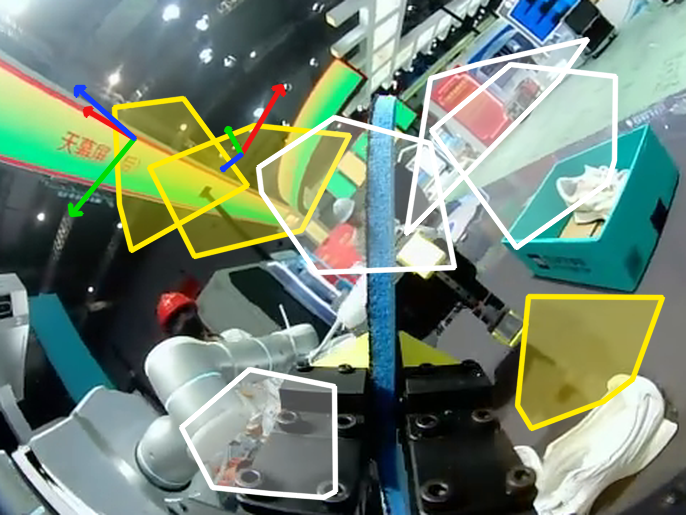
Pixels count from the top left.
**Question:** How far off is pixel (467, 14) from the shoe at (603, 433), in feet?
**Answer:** 33.6

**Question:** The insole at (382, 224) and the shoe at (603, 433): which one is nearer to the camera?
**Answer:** insole

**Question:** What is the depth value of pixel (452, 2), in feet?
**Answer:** 20.2

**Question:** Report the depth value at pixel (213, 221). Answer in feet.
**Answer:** 25.0

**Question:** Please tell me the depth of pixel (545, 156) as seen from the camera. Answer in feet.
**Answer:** 10.8

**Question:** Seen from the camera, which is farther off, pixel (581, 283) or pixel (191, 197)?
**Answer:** pixel (191, 197)

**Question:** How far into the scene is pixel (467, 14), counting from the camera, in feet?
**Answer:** 21.1

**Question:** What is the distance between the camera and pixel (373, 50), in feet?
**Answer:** 22.2

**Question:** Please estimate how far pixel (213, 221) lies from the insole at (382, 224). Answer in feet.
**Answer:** 27.3

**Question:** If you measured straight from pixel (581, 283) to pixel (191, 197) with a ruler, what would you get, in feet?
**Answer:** 25.4

